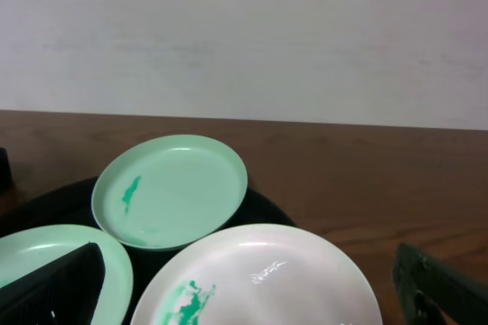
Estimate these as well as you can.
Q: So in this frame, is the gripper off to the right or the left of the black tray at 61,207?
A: right
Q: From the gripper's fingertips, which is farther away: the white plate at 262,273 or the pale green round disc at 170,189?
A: pale green round disc
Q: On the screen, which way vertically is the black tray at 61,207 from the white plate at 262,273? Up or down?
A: up
